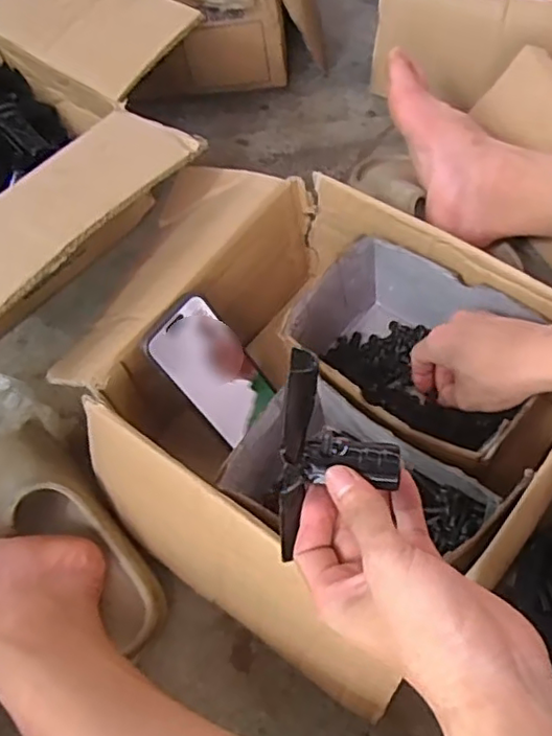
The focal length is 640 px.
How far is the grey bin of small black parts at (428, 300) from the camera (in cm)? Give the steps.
Edges: (291, 339), (512, 298)
Actual span ≈ 20.3 cm
Apparent span = √((512 - 291)² + (339 - 298)²) = 225 px
Depth = focal length × actual span / apparent span = 640 × 20.3 / 225 = 57.7 cm
